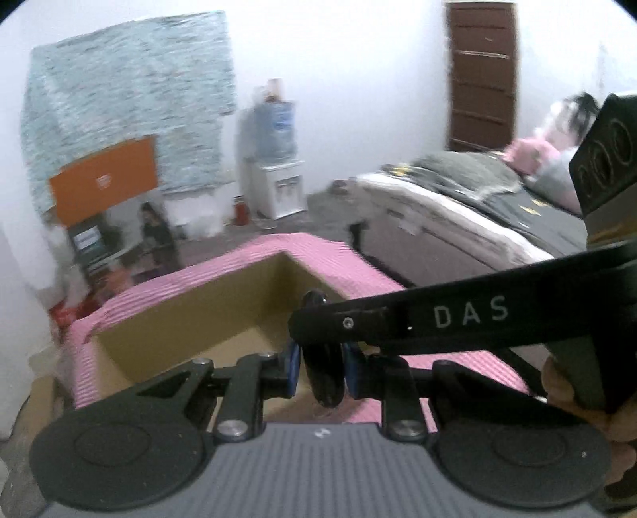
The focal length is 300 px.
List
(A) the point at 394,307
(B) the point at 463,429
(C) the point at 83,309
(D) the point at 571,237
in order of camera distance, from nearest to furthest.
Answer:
(B) the point at 463,429 < (A) the point at 394,307 < (D) the point at 571,237 < (C) the point at 83,309

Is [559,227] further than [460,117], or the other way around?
[460,117]

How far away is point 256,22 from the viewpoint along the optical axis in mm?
1394

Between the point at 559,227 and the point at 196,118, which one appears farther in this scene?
the point at 196,118

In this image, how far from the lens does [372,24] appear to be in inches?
70.43

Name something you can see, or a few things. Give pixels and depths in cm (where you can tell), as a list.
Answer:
- open brown cardboard box [223,314]: 42.2 cm
- water dispenser [274,159]
- bed [477,215]: 64.8 cm
- pink checked cloth [349,259]: 61.4 cm
- orange board [105,179]: 85.7 cm

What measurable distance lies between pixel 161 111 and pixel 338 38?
1393 millimetres

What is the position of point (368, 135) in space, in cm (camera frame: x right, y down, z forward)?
(40.1, -116.0, 230.5)

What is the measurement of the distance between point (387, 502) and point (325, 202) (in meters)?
2.170

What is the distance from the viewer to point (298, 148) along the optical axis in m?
2.022

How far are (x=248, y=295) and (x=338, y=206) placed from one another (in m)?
1.739

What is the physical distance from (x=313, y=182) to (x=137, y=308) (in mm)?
1928

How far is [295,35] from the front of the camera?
1574mm

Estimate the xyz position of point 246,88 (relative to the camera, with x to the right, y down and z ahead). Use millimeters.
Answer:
(-483, -1193, 1611)

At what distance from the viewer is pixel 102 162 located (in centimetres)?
81.7

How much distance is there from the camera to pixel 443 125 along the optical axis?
2.767 m

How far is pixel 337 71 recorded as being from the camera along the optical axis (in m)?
1.875

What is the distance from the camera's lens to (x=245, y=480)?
45 mm
